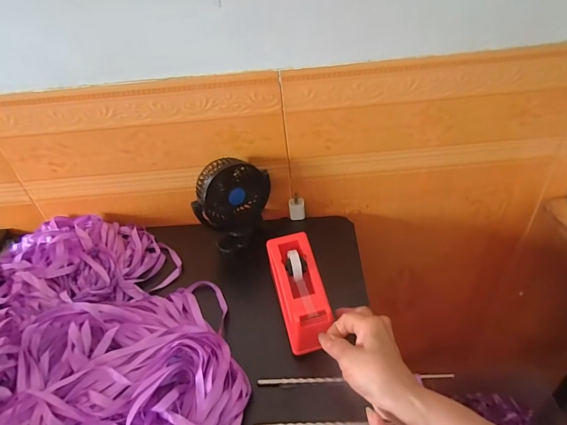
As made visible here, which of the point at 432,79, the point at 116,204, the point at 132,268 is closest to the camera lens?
the point at 432,79

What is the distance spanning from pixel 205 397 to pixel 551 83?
2.095ft

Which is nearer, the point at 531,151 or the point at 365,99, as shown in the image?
the point at 365,99

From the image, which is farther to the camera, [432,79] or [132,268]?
[132,268]

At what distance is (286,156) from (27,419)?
18.10 inches

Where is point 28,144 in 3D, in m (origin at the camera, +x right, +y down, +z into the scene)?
(-0.402, -0.108, 0.607)

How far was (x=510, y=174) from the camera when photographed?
0.65 metres

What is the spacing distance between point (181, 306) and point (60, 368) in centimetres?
14.7

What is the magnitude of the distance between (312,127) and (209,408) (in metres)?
0.41

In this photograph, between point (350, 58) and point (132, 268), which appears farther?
point (132, 268)

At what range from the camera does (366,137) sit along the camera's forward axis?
1.961ft

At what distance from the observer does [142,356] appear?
43.0 centimetres

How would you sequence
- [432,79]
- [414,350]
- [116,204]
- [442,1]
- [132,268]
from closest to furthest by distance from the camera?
[442,1] → [432,79] → [132,268] → [116,204] → [414,350]

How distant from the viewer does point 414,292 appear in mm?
853

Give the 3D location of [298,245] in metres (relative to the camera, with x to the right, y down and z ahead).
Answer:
(0.022, 0.047, 0.529)

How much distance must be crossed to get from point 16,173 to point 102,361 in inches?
15.95

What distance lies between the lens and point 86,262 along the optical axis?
567 mm

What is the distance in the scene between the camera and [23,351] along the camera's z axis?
431mm

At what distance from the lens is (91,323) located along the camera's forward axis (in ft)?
1.47

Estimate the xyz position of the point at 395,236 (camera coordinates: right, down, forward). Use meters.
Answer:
(0.221, 0.046, 0.734)

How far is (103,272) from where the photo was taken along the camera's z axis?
55.8cm

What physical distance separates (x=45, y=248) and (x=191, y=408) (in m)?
0.35

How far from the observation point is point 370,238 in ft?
2.39
